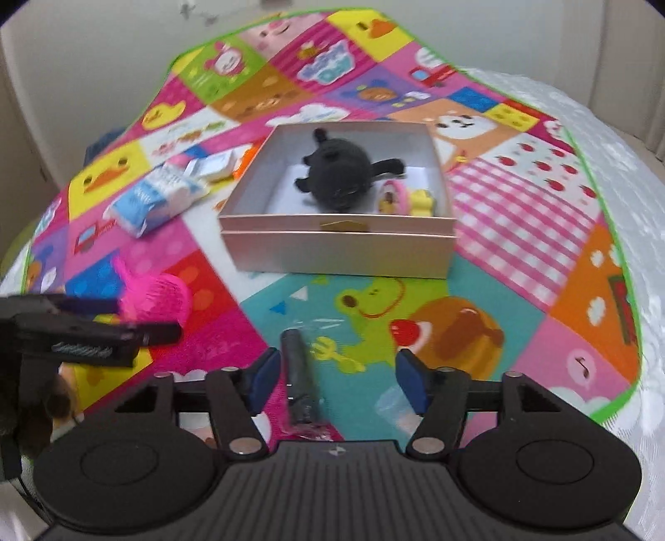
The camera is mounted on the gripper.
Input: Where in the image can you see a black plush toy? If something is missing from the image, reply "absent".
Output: <337, 177>
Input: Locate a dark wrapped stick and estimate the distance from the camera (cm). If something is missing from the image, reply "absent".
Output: <299, 383>, 19.8 cm
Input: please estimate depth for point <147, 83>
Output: The depth is 112.0 cm.
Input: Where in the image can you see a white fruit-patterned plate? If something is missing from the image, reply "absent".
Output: absent
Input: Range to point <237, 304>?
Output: 26.7 cm.
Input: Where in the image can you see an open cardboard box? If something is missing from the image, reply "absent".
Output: <337, 250>
